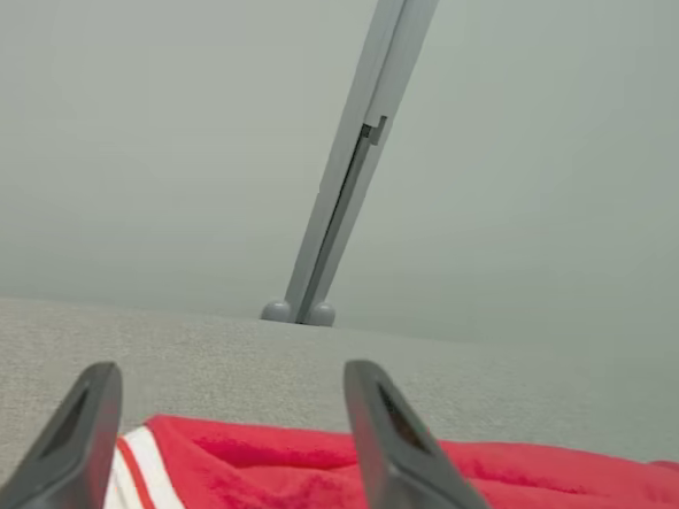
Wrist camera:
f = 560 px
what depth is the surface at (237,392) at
About 36.0 cm.
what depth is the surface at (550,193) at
About 85.6 cm.
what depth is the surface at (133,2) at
About 57.6 cm.
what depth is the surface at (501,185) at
About 82.7 cm.
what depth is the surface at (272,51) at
About 64.4 cm.
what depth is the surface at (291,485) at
About 17.3 cm.
